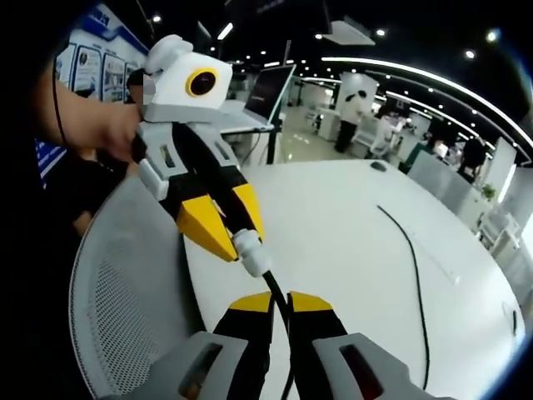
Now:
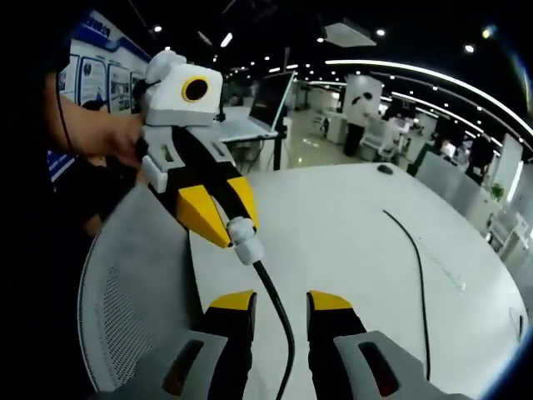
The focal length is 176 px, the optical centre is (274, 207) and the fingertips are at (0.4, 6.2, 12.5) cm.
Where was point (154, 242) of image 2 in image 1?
[146, 238]
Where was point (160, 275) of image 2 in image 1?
[153, 274]
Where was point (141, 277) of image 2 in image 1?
[133, 277]
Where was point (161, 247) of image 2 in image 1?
[153, 243]
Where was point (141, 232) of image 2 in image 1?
[133, 228]
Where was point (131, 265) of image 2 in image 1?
[123, 264]
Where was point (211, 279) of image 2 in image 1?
[208, 278]
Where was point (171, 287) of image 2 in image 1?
[165, 287]
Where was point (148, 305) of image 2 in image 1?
[142, 307]
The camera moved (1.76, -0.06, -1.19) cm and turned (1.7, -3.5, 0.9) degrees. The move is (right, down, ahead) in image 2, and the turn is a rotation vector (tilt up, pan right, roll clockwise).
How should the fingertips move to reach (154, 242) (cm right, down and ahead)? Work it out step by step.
In image 1: (146, 238)
Lens distortion: too large to triangulate
Depth ≈ 26.5 cm
Right of the camera ≈ -22.1 cm
Down from the camera ≈ 6.4 cm
Offset = (right, down, depth) - fingertips = (-22.1, 6.4, 26.5) - (0.4, 6.2, 12.5) = (-22.5, 0.2, 14.0) cm
Would closing now pinch that exact spot? no
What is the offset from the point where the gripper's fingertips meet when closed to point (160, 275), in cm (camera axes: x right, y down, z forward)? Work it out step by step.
In image 1: (153, 274)
Lens distortion: too large to triangulate
Depth ≈ 23.9 cm
Right of the camera ≈ -19.6 cm
Down from the camera ≈ 11.7 cm
Offset = (right, down, depth) - fingertips = (-19.6, 11.7, 23.9) - (0.4, 6.2, 12.5) = (-20.0, 5.5, 11.4) cm
Would closing now pinch that exact spot? no
